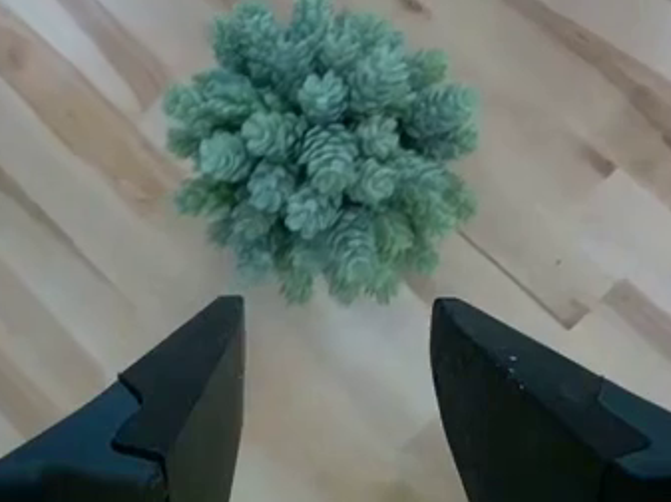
Q1. In the real world, how wide is the spiky green plant at x=321, y=128?
A. 13.2cm
B. 23.0cm
A1. A.

Q2. What depth does the camera see the spiky green plant at x=321, y=128 at?
A. 45.3cm
B. 27.2cm
A2. B.

